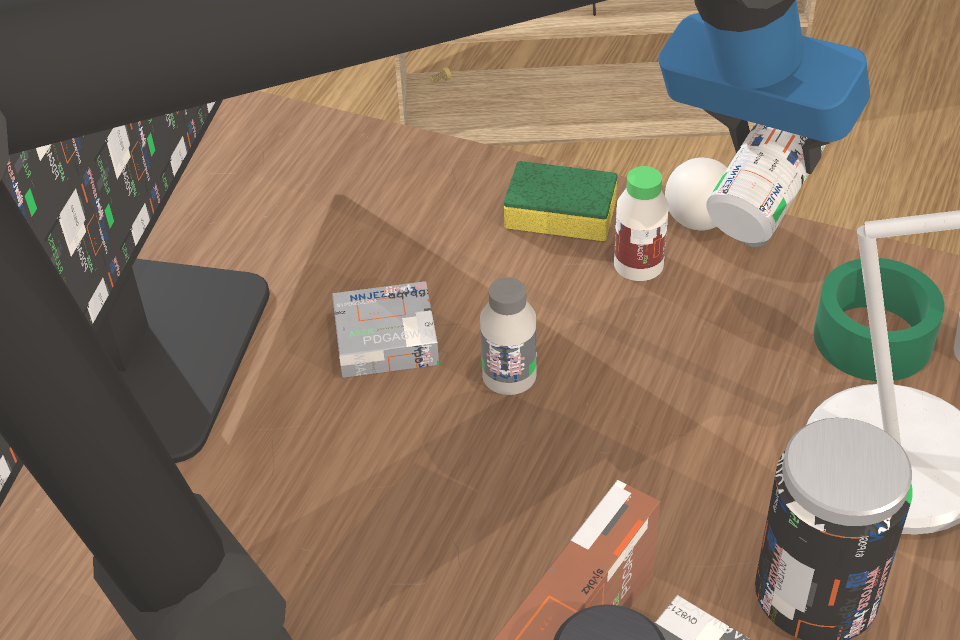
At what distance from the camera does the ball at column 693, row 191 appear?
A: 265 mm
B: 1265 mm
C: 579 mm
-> B
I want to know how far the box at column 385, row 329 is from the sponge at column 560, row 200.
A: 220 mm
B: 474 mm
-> A
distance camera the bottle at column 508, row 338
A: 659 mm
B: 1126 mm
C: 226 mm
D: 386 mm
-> B
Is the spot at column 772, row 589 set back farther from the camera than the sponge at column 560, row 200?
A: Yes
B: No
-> B
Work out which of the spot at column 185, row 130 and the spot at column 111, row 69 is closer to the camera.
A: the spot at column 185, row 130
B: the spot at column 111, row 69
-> B
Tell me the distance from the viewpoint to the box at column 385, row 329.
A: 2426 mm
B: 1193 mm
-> B
